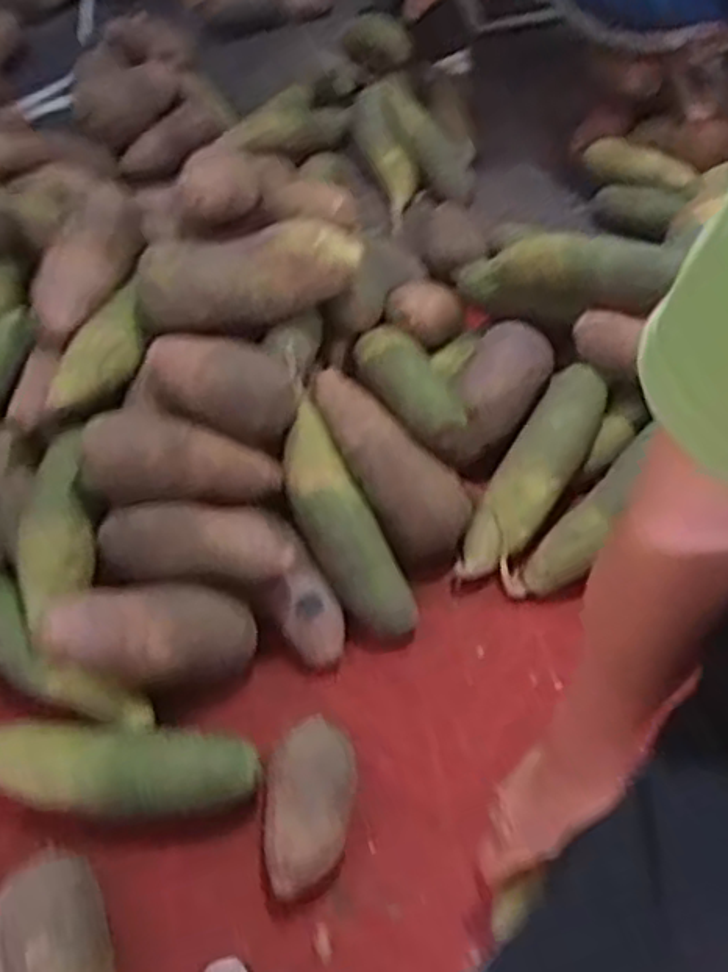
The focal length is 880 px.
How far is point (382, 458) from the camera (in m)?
0.723
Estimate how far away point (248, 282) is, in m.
0.723
